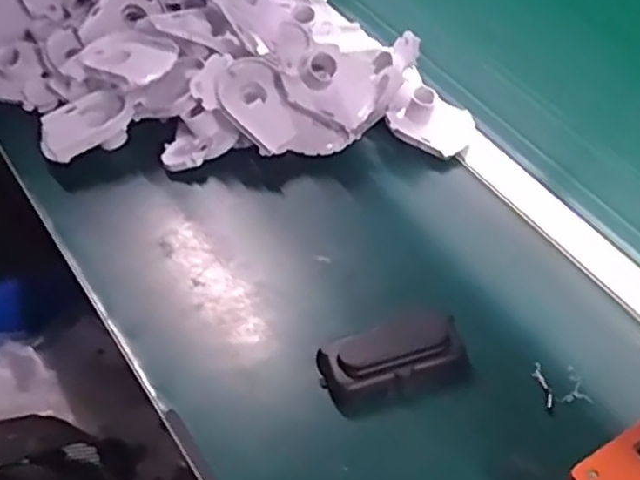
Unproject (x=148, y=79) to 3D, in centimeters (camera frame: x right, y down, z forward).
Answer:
(-14.7, -13.8, 66.3)

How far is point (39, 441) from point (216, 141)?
1.018 ft

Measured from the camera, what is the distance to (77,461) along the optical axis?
63.5 centimetres

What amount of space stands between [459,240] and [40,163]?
0.37 m

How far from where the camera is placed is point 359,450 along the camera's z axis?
0.48 metres

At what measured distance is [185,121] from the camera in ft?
2.15

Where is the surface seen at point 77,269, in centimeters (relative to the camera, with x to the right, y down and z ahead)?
(-19.5, 2.7, 60.5)

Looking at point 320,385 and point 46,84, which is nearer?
point 320,385

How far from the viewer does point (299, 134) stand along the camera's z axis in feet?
2.12

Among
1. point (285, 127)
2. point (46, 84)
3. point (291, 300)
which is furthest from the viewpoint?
point (46, 84)

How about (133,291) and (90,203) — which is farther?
(90,203)

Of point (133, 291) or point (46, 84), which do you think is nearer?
point (133, 291)

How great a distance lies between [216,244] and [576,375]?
0.31 metres

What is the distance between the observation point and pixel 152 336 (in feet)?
1.81

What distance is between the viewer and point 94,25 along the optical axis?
2.363ft

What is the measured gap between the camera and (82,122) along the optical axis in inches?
26.54

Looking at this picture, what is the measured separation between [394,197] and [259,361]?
0.20 meters

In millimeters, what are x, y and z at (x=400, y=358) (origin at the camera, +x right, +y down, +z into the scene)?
(59, 87, 501)

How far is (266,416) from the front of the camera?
19.82 inches

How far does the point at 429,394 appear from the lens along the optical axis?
49.9cm

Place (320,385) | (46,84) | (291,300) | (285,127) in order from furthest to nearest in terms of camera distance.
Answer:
(46,84), (285,127), (291,300), (320,385)

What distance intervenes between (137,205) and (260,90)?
0.491 ft

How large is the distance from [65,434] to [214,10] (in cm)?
41.5
